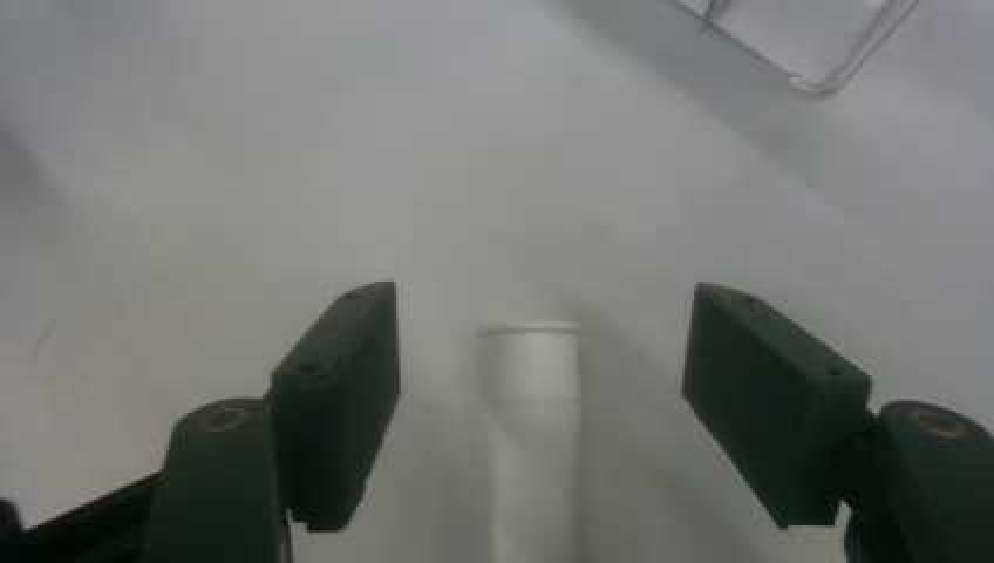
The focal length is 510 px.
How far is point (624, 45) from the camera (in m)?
0.16
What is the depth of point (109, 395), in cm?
15.3
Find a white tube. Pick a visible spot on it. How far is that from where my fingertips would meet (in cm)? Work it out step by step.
Where the fingertips would meet: at (536, 311), depth: about 11.2 cm
White tube: at (533, 449), depth: about 11.4 cm
Ahead = object depth - fingertip depth = 11.4 - 11.2 = 0.2 cm
Right of the fingertips: about -0.1 cm
Down from the fingertips: about 3.1 cm
Straight-line distance = sqrt(ahead^2 + right^2 + down^2) = sqrt(0.2^2 + (-0.1)^2 + 3.1^2) = 3.1 cm
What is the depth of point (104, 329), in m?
0.16
